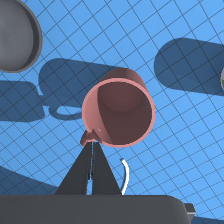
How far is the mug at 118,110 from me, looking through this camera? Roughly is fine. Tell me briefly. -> The mug at 118,110 appears at a camera distance of 28 cm.
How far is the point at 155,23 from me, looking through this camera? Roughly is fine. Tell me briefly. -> The point at 155,23 appears at a camera distance of 24 cm.
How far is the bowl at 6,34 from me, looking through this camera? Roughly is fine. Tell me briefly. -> The bowl at 6,34 appears at a camera distance of 26 cm.
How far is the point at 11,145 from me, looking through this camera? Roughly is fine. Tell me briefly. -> The point at 11,145 appears at a camera distance of 32 cm.
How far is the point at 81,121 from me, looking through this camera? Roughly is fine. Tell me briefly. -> The point at 81,121 appears at a camera distance of 30 cm.
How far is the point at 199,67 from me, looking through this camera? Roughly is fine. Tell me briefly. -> The point at 199,67 appears at a camera distance of 26 cm.
